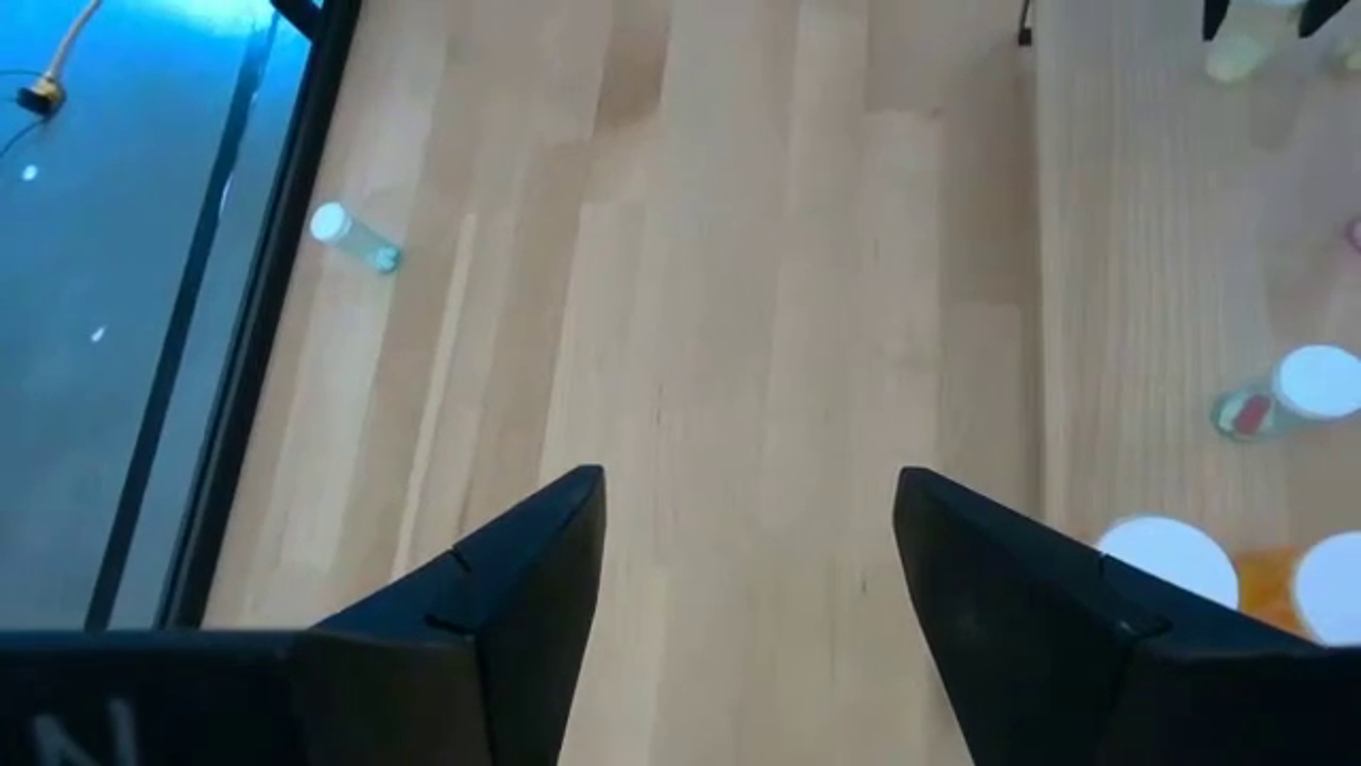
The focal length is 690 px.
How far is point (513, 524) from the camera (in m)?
0.084
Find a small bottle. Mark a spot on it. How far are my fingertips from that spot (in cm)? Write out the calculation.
Where the fingertips would meet: at (750, 510), depth ≈ 11.0 cm
Small bottle: at (337, 230), depth ≈ 45.2 cm
Ahead = object depth - fingertip depth = 45.2 - 11.0 = 34.2 cm
Right of the fingertips ≈ -24.1 cm
Down from the fingertips ≈ -12.4 cm
Straight-line distance = √(ahead² + right² + down²) = √(34.2² + (-24.1)² + (-12.4)²) = 43.6 cm
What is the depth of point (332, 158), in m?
0.556
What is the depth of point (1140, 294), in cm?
32.6
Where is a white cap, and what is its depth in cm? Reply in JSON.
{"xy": [1155, 543], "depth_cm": 24.2}
